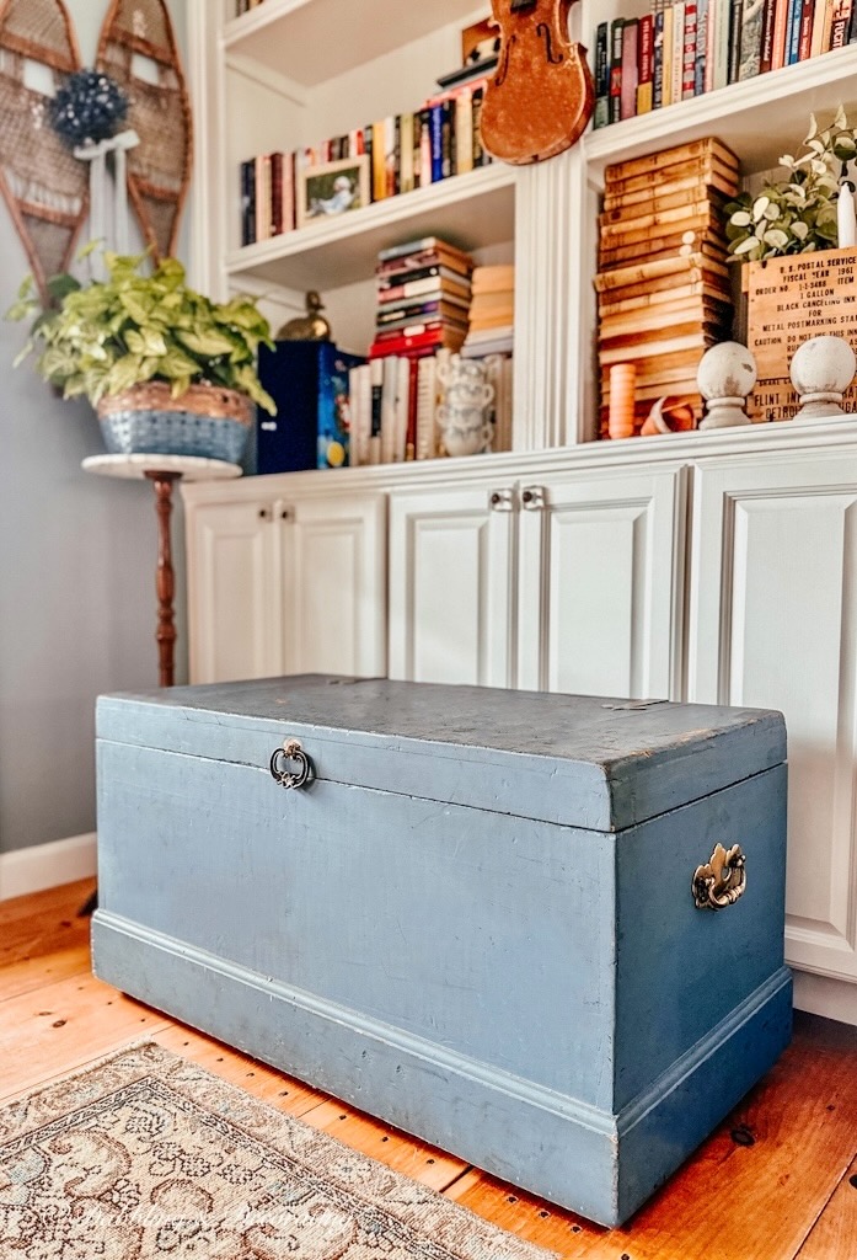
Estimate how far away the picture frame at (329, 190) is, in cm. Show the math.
Endpoints: (298, 190), (369, 190)
True size ≈ 16.5 cm
Size in the image = 369 - 298 = 71 px
Focal length ≈ 900 px
Depth = focal length × true size / size in the image = 900 × 16.5 / 71 = 209.2 cm
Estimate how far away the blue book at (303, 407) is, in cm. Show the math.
Endpoints: (309, 341), (309, 471)
True size ≈ 30.0 cm
Size in the image = 471 - 341 = 130 px
Depth = focal length × true size / size in the image = 900 × 30.0 / 130 = 207.7 cm
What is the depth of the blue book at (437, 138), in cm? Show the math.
Endpoints: (436, 104), (436, 181)
True size ≈ 16.2 cm
Size in the image = 181 - 104 = 77 px
Depth = focal length × true size / size in the image = 900 × 16.2 / 77 = 189.4 cm
